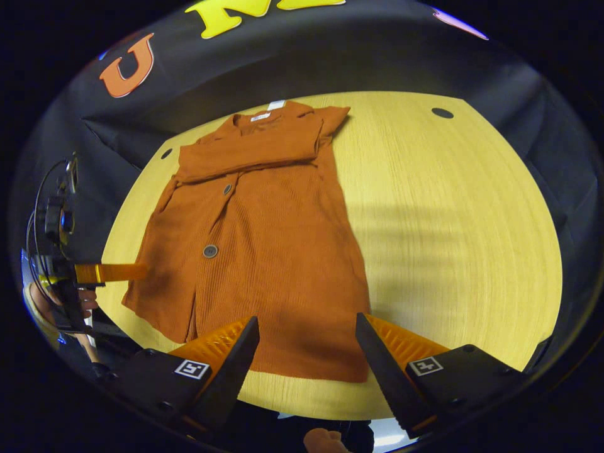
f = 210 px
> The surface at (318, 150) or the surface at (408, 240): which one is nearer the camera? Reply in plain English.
Between the surface at (318, 150) and the surface at (408, 240), the lens is nearest to the surface at (408, 240).
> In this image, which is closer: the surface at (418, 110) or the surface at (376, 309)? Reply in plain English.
Between the surface at (418, 110) and the surface at (376, 309), the one more in the foreground is the surface at (376, 309).
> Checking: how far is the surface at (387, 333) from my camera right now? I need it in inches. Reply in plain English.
The depth of the surface at (387, 333) is 4.1 in.
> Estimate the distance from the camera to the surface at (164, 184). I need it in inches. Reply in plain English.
The range from the camera to the surface at (164, 184) is 17.6 in.
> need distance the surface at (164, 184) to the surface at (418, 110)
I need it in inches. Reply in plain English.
The surface at (418, 110) lies at a distance from the surface at (164, 184) of about 27.1 in.
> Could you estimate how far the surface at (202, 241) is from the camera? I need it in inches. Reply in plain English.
In camera coordinates, the surface at (202, 241) has a depth of 10.8 in.
